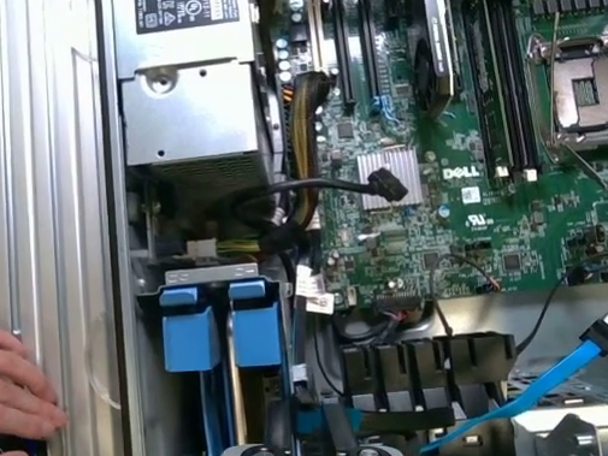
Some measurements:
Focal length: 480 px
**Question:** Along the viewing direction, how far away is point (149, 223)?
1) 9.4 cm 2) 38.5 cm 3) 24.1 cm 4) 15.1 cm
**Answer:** 3

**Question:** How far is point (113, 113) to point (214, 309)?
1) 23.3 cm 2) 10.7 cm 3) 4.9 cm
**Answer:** 2

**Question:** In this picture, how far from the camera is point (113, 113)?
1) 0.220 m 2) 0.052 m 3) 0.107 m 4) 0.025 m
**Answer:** 1

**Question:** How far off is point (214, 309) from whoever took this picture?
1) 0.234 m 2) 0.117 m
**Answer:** 1

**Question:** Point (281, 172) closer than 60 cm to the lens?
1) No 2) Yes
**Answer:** 2

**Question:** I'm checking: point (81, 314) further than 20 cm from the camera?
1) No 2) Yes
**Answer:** 2

